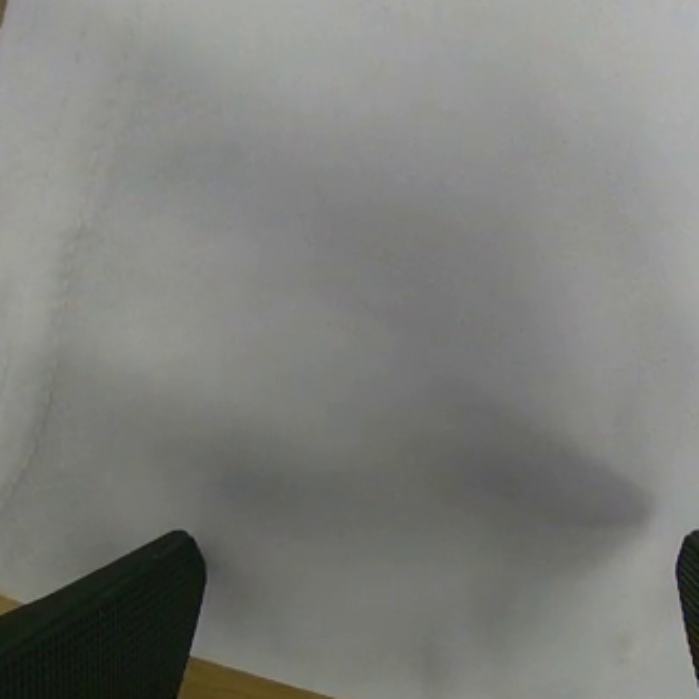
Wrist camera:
The straight-line distance between the gripper tips and the white cloth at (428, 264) is 50 millimetres.
